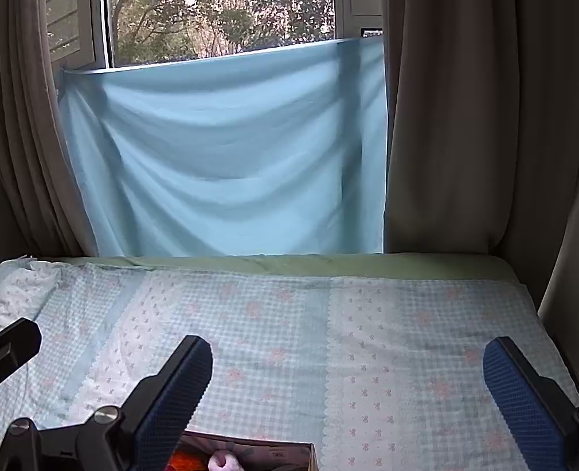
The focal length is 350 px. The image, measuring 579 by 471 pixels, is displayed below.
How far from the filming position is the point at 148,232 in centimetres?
141.9

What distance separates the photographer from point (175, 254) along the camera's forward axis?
145.4 centimetres

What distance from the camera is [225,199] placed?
1.277 meters

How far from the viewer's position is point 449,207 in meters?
0.914

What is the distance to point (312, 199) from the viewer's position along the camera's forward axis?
1.233 m

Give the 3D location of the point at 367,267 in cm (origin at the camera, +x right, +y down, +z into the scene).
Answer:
(22.3, 9.1, 99.4)

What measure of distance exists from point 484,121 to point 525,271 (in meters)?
0.519

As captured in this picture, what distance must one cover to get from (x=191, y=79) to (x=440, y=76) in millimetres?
789

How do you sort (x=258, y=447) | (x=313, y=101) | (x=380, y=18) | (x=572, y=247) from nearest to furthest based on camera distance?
(x=258, y=447) < (x=572, y=247) < (x=380, y=18) < (x=313, y=101)

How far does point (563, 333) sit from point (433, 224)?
54.3 centimetres

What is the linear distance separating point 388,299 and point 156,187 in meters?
0.954

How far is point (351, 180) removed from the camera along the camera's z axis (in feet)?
3.880

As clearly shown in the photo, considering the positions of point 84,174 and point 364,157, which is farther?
point 84,174

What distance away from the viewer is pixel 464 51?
0.677 m

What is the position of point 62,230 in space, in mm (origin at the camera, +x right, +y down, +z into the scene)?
(-939, -27, 1227)

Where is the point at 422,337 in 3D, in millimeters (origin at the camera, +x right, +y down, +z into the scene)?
(300, 233, 739)

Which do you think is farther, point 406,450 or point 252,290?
point 252,290

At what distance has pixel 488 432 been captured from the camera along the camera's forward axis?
19.84 inches

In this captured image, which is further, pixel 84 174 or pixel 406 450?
pixel 84 174

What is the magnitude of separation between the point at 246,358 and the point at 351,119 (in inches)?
30.40

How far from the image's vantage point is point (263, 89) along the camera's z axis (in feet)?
3.498

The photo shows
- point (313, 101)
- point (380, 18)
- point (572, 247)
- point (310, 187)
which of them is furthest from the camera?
point (310, 187)

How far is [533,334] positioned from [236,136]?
106.6 centimetres
